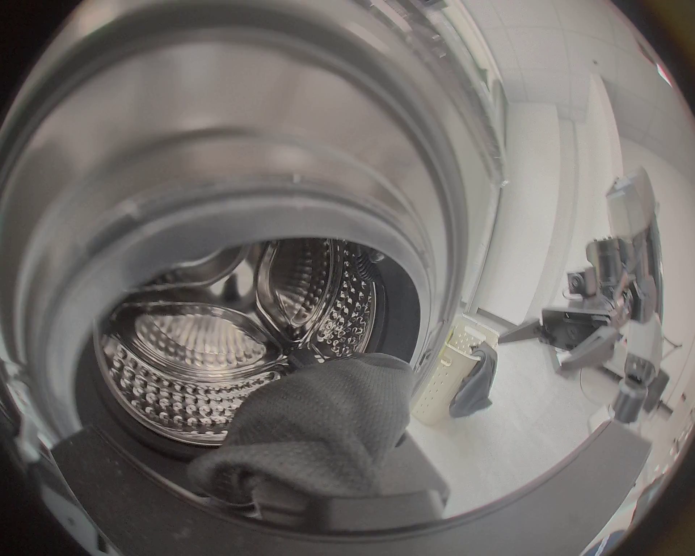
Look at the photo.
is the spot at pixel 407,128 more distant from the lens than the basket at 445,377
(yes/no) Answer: no
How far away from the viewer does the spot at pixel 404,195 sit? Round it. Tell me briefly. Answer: Looks like 0.11 m.
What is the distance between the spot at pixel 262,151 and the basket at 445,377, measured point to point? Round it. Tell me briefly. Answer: My estimate is 0.69 m.
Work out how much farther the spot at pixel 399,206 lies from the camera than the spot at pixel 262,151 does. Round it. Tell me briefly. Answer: About 0.05 m.
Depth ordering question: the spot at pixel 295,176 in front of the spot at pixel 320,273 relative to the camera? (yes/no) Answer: yes
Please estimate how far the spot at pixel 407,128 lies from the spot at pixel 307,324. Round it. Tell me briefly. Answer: Somewhere around 0.49 m.
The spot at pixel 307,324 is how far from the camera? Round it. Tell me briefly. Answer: Roughly 0.50 m from the viewpoint.
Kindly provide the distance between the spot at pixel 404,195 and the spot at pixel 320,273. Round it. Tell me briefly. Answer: approx 0.38 m
